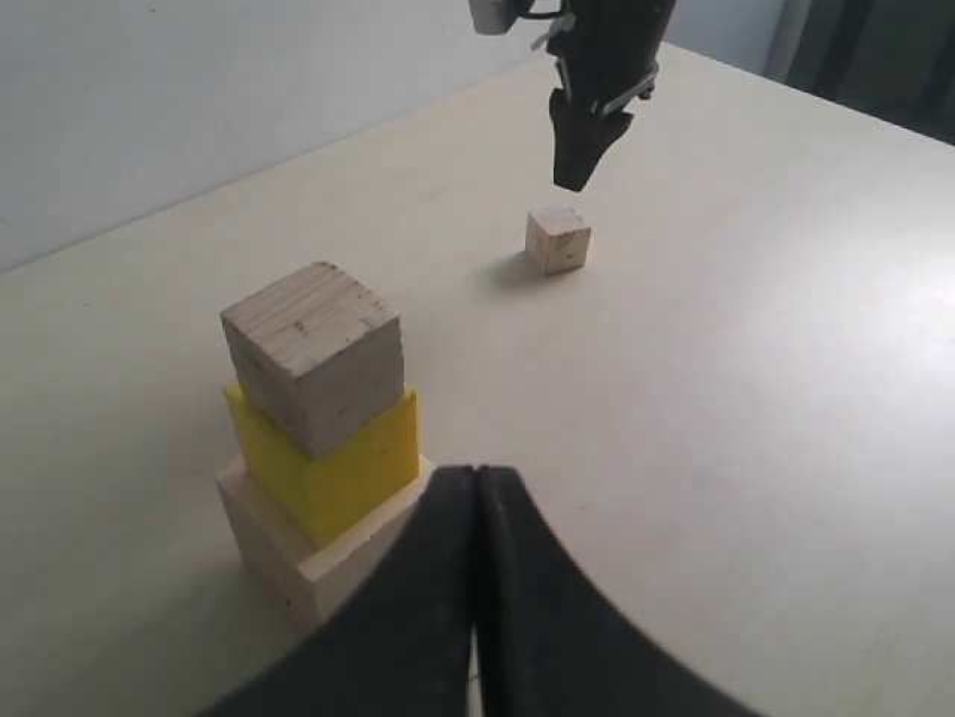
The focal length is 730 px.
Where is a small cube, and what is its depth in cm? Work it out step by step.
Pixel: (317, 351)
Edges: (279, 279), (360, 426)
Size in pixels = √((360 - 279)² + (426 - 279)²) = 168 px
Real size ≈ 6.7 cm
Depth = focal length · real size / size in pixels = 730 · 6.7 / 168 = 29.1 cm
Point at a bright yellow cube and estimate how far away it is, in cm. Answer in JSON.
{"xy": [326, 493], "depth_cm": 31.1}
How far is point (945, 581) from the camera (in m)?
0.416
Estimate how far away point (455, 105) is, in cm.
85.6
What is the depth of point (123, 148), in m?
0.632
